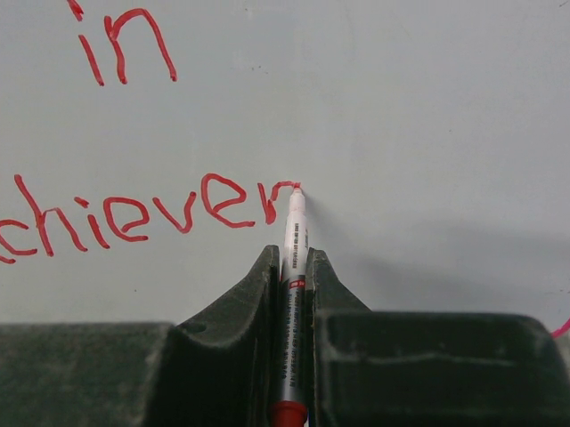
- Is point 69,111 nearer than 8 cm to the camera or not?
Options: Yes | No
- No
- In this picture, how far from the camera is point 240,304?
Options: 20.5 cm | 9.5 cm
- 9.5 cm
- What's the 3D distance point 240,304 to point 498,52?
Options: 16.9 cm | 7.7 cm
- 16.9 cm
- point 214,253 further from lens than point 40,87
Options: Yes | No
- Yes
